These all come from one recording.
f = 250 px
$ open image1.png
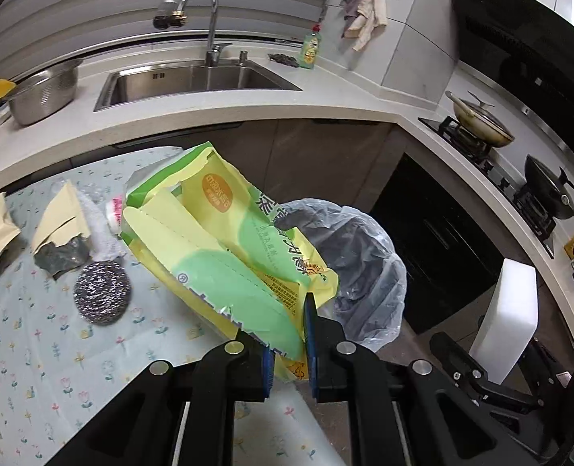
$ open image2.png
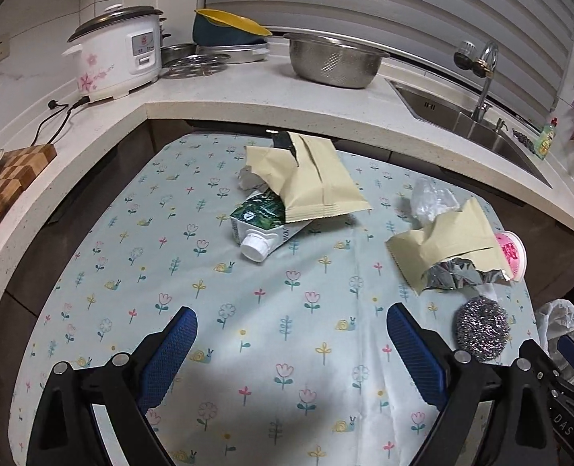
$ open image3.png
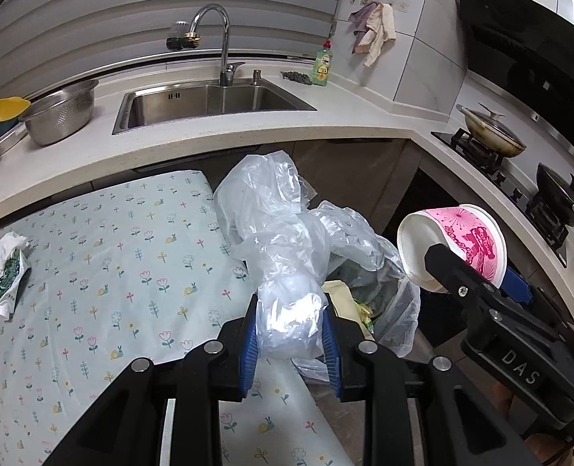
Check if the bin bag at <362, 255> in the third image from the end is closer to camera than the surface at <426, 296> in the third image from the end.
Yes.

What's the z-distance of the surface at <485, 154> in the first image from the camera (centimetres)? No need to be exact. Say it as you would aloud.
Eighty-one centimetres.

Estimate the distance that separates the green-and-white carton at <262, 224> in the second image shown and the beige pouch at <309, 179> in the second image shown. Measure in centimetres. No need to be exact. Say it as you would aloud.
Seven centimetres.

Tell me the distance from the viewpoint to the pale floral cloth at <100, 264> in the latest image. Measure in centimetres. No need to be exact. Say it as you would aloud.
Thirty centimetres.

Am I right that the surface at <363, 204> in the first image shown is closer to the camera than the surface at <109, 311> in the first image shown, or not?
No.

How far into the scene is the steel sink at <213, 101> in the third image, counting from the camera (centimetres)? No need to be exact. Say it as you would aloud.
Eighty-four centimetres.

